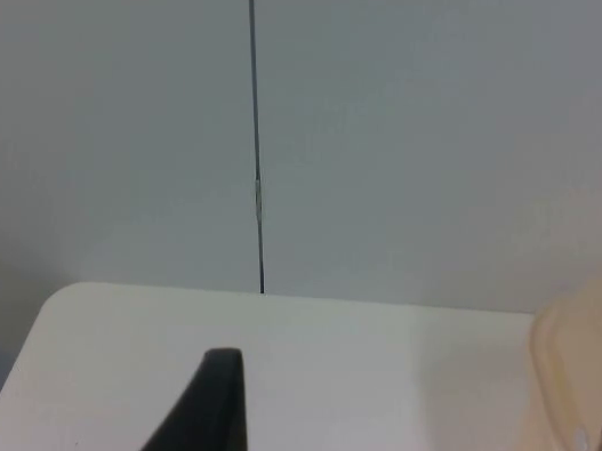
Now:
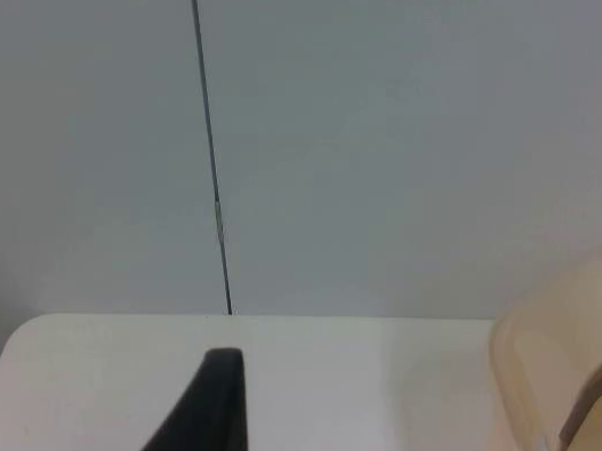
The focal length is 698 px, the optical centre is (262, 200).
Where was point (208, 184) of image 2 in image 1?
[250, 162]
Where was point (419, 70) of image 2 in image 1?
[474, 56]
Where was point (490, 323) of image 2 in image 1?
[530, 318]
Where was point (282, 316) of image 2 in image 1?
[315, 299]
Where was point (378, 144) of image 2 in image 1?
[425, 130]
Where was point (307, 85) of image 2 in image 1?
[358, 66]
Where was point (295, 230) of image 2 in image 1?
[334, 212]
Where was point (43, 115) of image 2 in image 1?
[92, 85]
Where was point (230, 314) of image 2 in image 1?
[262, 293]
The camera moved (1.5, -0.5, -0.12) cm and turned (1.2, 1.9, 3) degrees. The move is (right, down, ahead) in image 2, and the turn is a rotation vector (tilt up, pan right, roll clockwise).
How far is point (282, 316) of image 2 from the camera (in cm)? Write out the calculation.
Match in image 1: (315, 299)
Lens distortion: small
With the camera's turn undone = (315, 299) rotated by (-1.2, -1.9, -3) degrees = (297, 311)
Shift in x = 297 - 282 = 15 px
Pixels from centre = 297 - 262 = 35 px
Depth = (focal length * move right - pixels from centre * move ahead) / shift = (698 * 1.5 - 35 * (-0.12)) / 15 = (1047 - (-4.2)) / 15 = 1051.2 / 15 = 70.1 cm
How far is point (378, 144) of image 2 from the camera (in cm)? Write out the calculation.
Match in image 1: (425, 130)
Lens distortion: small
With the camera's turn undone = (425, 130) rotated by (-1.2, -1.9, -3) degrees = (397, 137)
Shift in x = 397 - 378 = 19 px
Pixels from centre = 397 - 262 = 135 px
Depth = (focal length * move right - pixels from centre * move ahead) / shift = (698 * 1.5 - 135 * (-0.12)) / 19 = (1047 - (-16.2)) / 19 = 1063.2 / 19 = 56.0 cm
